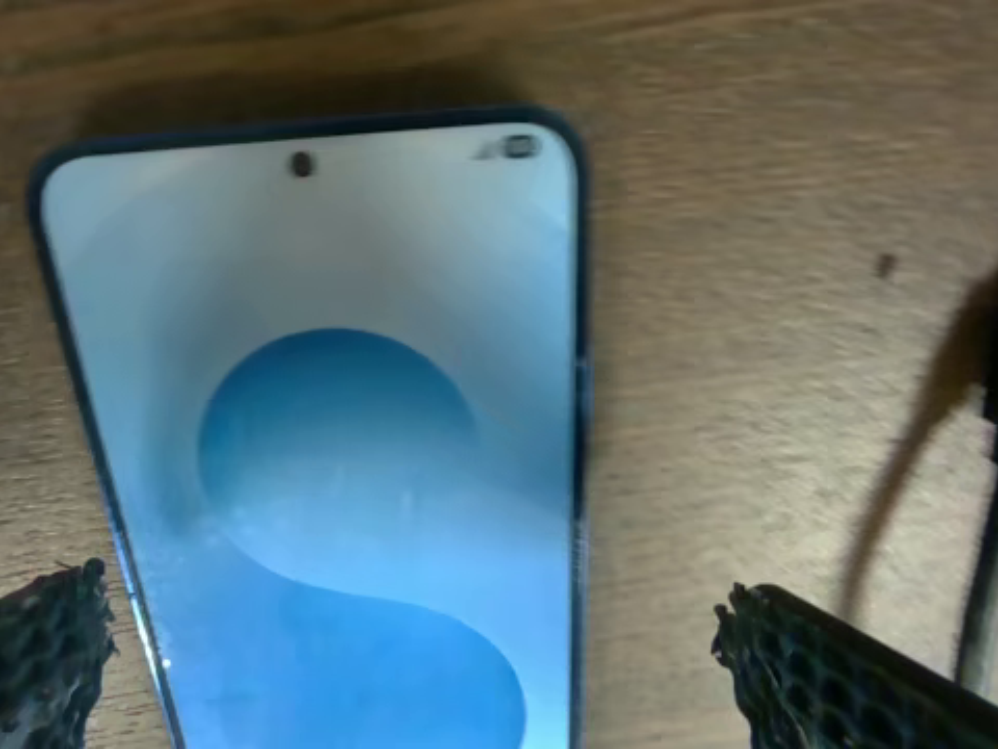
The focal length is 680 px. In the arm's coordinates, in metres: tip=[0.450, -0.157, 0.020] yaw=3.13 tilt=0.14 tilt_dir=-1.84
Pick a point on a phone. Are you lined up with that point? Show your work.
Phone: pixel (314, 277)
Where the gripper would land: (420, 552)
Offset right in the image ~ -0.016 m
Offset up in the image ~ 0.045 m
Image right, in the arm's axes = (cos(yaw), sin(yaw)) = (cos(3.13), sin(3.13)) = (-1.000, 0.012)
Image up, in the arm's axes = (-sin(yaw), cos(yaw)) = (-0.012, -1.000)
Move = offset right * image right + offset up * image up = -0.016 * (-1.000, 0.012) + 0.045 * (-0.012, -1.000) = (0.015, -0.045) m
New position = tip + move = (0.450, -0.157) + (0.015, -0.045) = (0.465, -0.202) m
Distance to move = sqrt(0.015**2 + (-0.045)**2) = 0.047 m
Lined up (within 0.02 m)? 0.047 >= 0.02, so no
